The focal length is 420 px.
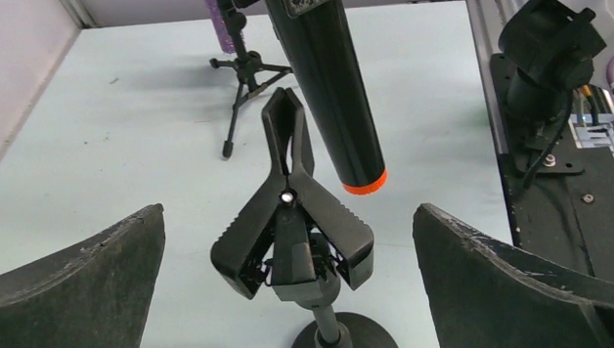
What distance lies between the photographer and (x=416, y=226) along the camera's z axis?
0.146 metres

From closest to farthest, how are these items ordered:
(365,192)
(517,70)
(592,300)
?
(592,300), (365,192), (517,70)

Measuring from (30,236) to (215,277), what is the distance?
0.269 metres

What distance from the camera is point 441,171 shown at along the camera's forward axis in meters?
0.504

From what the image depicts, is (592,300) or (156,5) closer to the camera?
(592,300)

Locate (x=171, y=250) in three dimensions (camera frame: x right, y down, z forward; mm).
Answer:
(-161, 91, 495)

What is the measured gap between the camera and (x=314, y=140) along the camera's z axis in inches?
21.94

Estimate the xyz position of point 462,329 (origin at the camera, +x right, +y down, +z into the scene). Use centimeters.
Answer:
(3.9, 3.9, 10.8)

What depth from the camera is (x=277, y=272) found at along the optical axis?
13.4 cm

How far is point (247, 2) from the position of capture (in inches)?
8.09

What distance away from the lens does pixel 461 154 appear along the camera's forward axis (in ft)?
1.684

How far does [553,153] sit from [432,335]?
0.830ft

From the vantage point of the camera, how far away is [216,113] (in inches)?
24.08

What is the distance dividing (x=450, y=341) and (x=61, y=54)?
869mm

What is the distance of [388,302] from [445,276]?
0.328m

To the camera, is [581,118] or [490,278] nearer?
[490,278]

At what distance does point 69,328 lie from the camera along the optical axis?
85mm

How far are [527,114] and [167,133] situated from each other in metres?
0.474

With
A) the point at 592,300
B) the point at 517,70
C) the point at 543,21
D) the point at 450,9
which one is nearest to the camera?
the point at 592,300

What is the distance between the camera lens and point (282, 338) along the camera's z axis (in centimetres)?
42.3

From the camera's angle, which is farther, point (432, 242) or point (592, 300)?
point (432, 242)

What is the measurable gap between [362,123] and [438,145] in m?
0.307

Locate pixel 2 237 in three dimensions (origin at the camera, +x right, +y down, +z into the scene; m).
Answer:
(-0.403, 0.083, 0.541)
